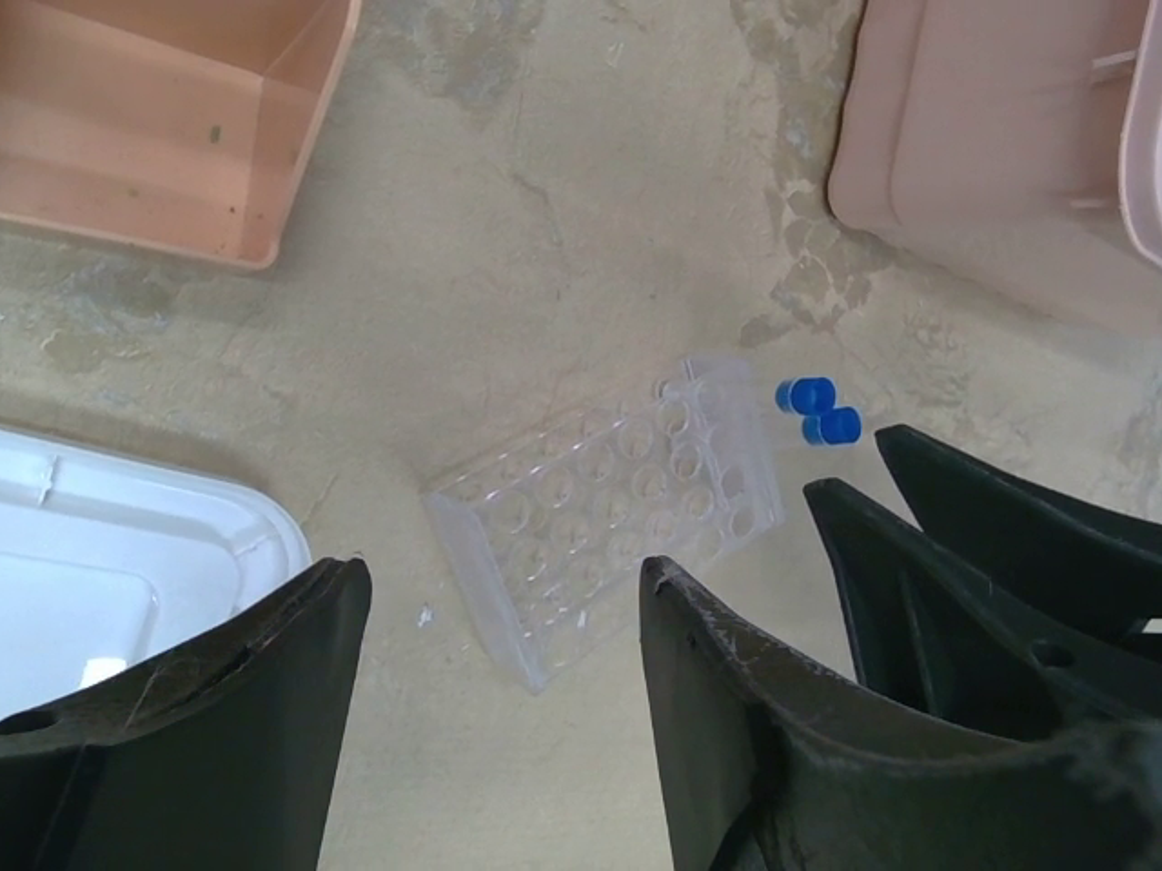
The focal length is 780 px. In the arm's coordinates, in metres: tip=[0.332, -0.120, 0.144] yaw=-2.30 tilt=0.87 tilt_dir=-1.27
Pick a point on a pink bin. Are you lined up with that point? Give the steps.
Pink bin: pixel (1033, 164)
Going straight down, the gripper lands at: (309, 477)
Offset right in the picture ≈ 0.219 m
Offset up in the picture ≈ 0.107 m
Picture right, in the arm's axes = (cos(yaw), sin(yaw)) = (cos(-2.30), sin(-2.30)) = (-0.666, -0.746)
Picture up, in the arm's axes = (-sin(yaw), cos(yaw)) = (0.746, -0.666)
Move = offset right × picture right + offset up × picture up = 0.219 × (-0.666, -0.746) + 0.107 × (0.746, -0.666) = (-0.066, -0.235) m
Goal = tip + move = (0.332, -0.120) + (-0.066, -0.235) = (0.266, -0.355) m
Length of the move = √((-0.066)² + (-0.235)²) = 0.244 m
Lined up (within 0.02 m)? 0.244 ≥ 0.02, so no
